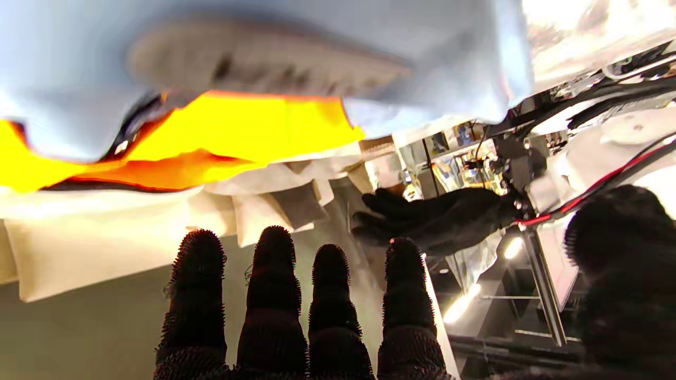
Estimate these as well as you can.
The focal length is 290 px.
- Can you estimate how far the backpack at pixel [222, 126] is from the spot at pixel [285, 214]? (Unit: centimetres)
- 70.9 centimetres
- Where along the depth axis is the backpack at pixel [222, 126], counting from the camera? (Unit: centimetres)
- 25.3 centimetres
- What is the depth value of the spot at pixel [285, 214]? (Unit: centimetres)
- 94.8 centimetres
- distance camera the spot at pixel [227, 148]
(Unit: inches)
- 11.1 inches
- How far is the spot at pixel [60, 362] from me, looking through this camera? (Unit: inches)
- 18.2 inches
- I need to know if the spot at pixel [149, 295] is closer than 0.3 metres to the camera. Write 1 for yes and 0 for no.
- 0
